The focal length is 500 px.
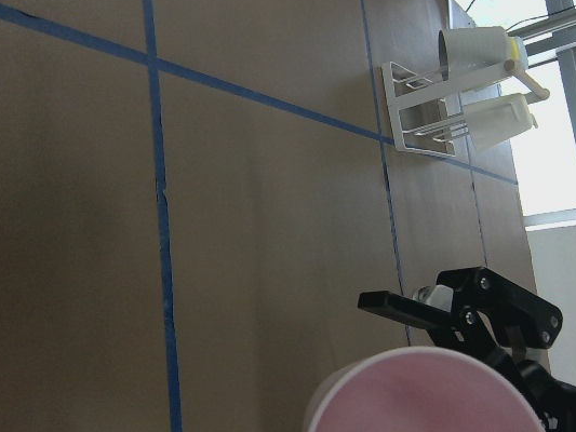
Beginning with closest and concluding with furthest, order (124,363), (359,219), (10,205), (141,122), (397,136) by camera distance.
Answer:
1. (10,205)
2. (124,363)
3. (141,122)
4. (359,219)
5. (397,136)

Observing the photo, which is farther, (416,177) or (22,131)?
(416,177)

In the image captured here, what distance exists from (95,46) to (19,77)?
0.210 ft

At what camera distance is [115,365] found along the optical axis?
318mm

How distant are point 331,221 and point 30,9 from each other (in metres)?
0.354

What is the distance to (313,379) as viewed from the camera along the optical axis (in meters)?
0.486

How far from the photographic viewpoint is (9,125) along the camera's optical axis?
286mm

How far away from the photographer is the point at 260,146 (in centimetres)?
47.7

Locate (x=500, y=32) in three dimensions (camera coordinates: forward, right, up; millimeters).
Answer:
(678, 285, 246)

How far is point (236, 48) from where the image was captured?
46.8 cm

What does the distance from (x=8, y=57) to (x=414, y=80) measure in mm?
604

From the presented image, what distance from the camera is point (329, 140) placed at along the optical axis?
58.1 cm

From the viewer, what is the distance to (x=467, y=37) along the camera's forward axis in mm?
683

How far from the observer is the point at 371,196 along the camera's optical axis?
0.645 m

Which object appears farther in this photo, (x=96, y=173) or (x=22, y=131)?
(x=96, y=173)

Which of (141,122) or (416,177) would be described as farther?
(416,177)

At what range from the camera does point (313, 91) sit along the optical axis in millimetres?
572

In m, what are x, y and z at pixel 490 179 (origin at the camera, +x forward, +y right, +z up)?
(1.124, 0.445, 0.080)

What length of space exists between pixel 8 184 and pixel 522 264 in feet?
3.977

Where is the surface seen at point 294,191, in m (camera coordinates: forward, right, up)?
(0.510, 0.007, 0.025)

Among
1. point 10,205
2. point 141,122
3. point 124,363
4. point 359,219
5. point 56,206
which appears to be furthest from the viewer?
point 359,219

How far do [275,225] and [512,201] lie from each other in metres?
0.979

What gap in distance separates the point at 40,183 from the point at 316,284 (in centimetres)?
29.5
